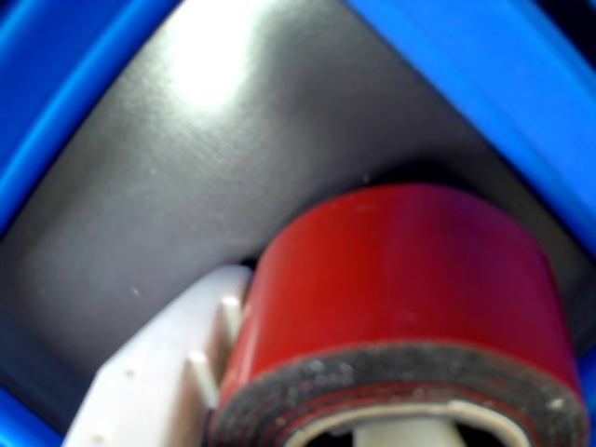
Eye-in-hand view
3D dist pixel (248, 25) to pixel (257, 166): 2.1 inches
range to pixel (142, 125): 3.9 inches
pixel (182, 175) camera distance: 4.1 inches
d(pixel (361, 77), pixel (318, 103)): 0.8 inches
